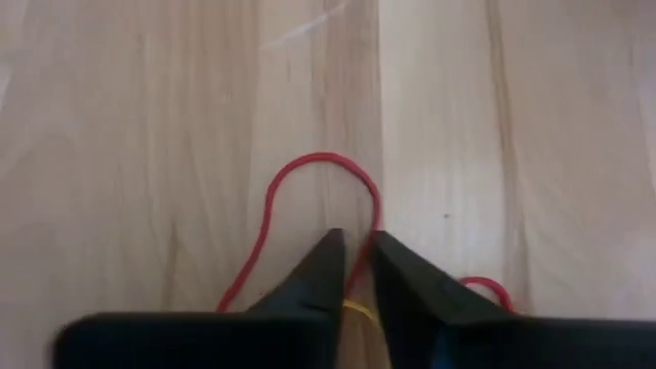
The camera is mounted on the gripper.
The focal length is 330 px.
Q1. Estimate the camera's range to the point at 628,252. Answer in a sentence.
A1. Relative to the camera, the point at 628,252 sits at a depth of 9.9 cm.

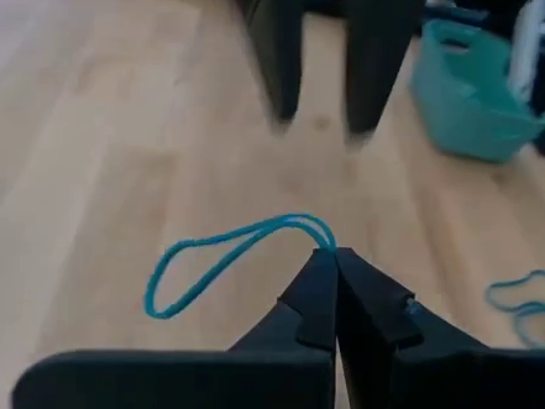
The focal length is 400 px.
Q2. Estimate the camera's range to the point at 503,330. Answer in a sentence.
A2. Relative to the camera, the point at 503,330 sits at a depth of 25.4 cm.

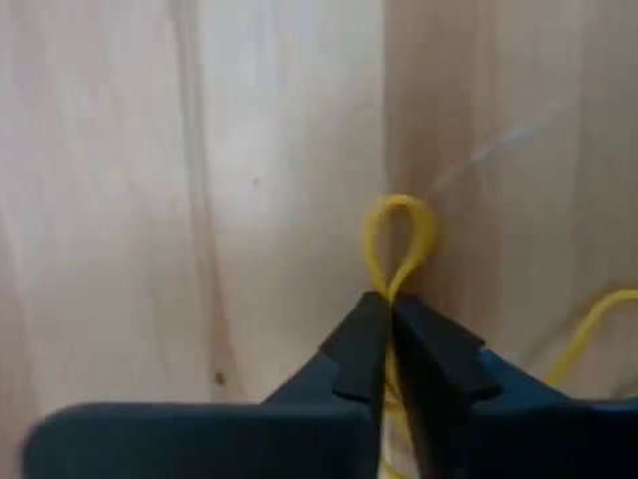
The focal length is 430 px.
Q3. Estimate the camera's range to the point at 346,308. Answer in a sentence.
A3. Relative to the camera, the point at 346,308 sits at a depth of 10.9 cm.

